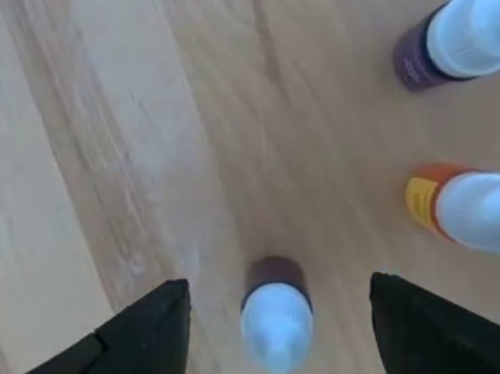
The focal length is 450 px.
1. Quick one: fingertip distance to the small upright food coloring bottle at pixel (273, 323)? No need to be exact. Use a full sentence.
Distance from the claw tips to the small upright food coloring bottle at pixel (273, 323) is estimated at 1 cm.
